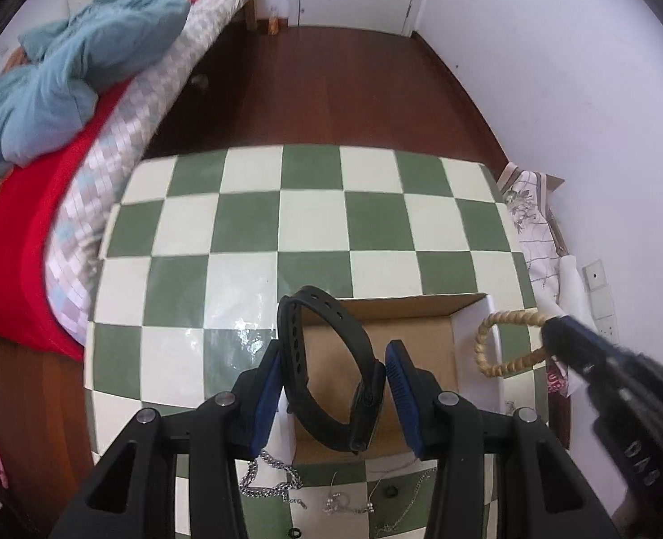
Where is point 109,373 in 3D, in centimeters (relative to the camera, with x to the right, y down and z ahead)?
(-24.5, 11.3, 21.3)

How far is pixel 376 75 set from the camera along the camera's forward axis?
1205mm

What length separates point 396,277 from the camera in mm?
288

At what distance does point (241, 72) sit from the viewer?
3.687 ft

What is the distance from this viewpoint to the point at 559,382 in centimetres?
48.5

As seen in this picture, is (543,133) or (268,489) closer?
(268,489)

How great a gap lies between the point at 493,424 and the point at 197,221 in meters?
0.32

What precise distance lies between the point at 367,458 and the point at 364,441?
0.255ft

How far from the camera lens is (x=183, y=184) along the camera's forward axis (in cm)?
30.6

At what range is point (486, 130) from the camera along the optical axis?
104.0 cm

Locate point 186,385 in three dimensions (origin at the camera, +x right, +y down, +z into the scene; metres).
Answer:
(-0.142, 0.112, 0.225)

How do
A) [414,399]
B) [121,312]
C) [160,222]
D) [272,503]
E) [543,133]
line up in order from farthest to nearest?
[543,133] > [160,222] > [121,312] > [272,503] > [414,399]

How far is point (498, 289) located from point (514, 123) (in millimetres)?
1012

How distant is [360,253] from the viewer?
29.5 centimetres

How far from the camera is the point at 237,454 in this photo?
6.2 centimetres

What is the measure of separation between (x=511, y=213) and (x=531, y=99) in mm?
606

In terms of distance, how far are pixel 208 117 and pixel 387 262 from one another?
1.11 m

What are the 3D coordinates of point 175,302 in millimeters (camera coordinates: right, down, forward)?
(-163, 34, 253)

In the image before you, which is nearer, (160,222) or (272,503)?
(272,503)

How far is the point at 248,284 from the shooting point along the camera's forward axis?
0.884ft

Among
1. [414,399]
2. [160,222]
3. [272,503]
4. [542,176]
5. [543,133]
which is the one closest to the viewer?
[414,399]

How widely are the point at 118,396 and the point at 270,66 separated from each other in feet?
5.11

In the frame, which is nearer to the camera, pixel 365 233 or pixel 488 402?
pixel 488 402
